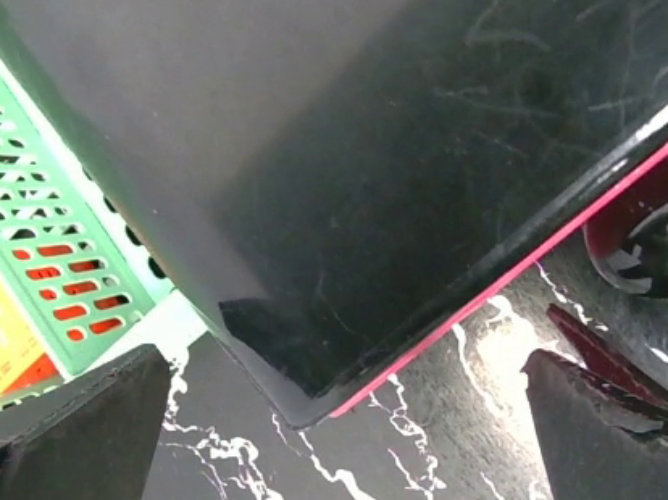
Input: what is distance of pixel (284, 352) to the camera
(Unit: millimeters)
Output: The depth is 134mm.
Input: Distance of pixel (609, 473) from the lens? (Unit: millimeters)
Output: 99mm or so.
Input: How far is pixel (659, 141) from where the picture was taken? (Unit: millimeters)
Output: I'd say 100mm.
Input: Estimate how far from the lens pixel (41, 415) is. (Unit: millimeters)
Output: 97mm from the camera.
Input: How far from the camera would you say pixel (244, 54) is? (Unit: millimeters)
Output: The camera is 135mm from pixel (244, 54).
